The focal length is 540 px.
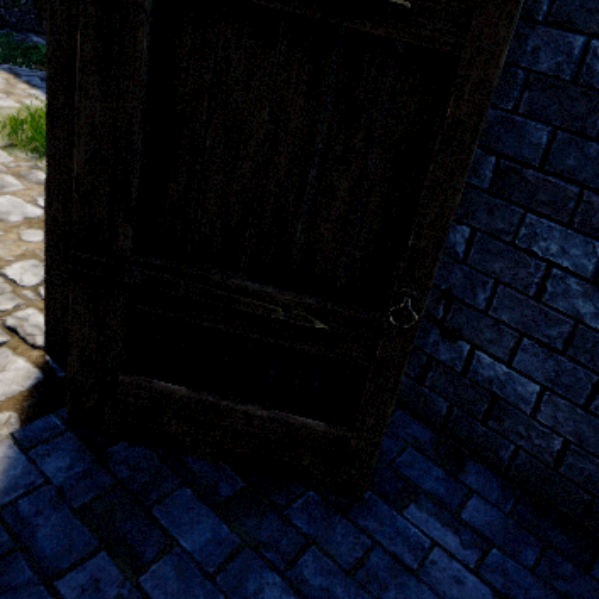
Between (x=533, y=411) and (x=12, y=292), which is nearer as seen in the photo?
(x=533, y=411)

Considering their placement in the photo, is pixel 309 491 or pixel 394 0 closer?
pixel 394 0

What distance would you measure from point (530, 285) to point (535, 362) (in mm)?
367

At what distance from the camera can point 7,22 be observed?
16.5m

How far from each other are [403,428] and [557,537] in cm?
86

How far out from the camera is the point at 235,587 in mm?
2214

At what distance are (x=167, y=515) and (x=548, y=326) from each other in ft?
5.82

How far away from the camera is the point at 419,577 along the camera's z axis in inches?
91.6

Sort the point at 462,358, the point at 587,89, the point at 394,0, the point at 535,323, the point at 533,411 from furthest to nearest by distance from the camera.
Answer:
the point at 462,358 > the point at 533,411 > the point at 535,323 > the point at 587,89 > the point at 394,0

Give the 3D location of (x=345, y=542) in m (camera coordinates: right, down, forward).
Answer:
(0.21, 0.97, 2.41)

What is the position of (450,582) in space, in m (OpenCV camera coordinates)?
(0.63, 1.11, 2.32)

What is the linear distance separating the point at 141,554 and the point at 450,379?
5.05ft

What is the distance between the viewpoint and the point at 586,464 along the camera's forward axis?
8.09ft

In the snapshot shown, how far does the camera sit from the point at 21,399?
2.82m

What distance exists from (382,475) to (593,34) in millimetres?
2156

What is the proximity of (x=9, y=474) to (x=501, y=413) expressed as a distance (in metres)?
2.14

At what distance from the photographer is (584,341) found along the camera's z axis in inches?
89.7

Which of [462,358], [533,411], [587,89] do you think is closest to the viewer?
[587,89]

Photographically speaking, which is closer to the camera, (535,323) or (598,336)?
(598,336)

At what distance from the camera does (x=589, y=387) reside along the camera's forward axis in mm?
2334

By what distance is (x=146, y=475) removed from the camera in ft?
8.36

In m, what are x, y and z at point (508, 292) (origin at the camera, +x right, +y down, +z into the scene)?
(0.98, -0.04, 2.44)

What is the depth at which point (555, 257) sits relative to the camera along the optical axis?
224 centimetres
